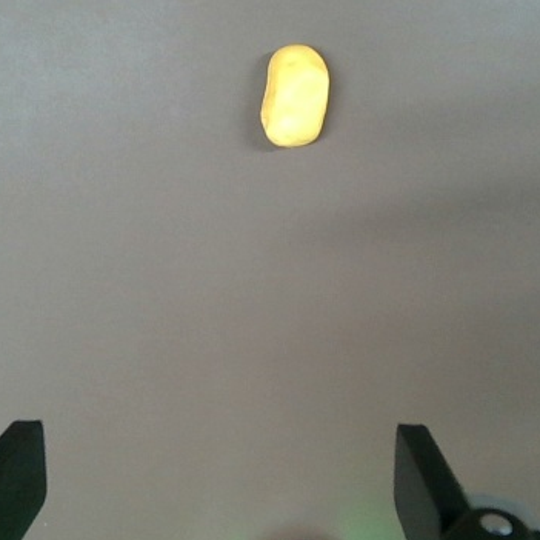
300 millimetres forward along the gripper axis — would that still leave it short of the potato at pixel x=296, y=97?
yes

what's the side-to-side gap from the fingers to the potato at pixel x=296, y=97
right: 0.043 metres

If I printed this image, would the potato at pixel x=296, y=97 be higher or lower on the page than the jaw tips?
higher

